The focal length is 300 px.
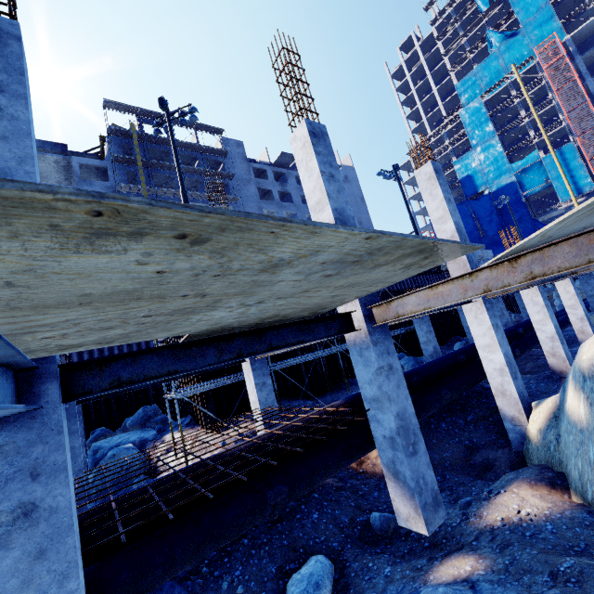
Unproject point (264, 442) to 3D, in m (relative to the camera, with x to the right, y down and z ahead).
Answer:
(-0.56, 2.54, 5.20)

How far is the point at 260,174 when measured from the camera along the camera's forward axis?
2104 inches

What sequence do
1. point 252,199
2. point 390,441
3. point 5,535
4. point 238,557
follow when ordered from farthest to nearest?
point 252,199 > point 238,557 > point 390,441 > point 5,535

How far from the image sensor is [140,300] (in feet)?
5.16

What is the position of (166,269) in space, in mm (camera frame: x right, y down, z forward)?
(-549, -115, 1250)

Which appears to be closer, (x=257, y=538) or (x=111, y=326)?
(x=111, y=326)

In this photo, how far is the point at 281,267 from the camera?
1651 mm

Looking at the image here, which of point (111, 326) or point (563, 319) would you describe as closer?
point (111, 326)

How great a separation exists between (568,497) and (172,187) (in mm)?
49758

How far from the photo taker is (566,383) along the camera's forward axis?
22.3 feet

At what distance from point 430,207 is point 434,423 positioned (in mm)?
7261

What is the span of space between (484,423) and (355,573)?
704cm

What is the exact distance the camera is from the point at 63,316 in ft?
4.93

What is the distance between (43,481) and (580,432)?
26.0ft

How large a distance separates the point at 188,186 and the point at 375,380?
47.3 m

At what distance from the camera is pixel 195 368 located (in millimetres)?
3676

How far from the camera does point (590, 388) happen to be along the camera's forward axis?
509cm

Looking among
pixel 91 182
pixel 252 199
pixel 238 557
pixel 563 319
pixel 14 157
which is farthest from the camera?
pixel 252 199

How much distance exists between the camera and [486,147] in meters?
53.6

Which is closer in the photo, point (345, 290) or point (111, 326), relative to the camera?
point (111, 326)

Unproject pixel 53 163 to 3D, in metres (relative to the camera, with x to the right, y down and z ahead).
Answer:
(-28.56, -15.61, 34.81)

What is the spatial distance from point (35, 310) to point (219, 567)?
6.67m

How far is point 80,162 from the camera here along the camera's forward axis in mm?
35062
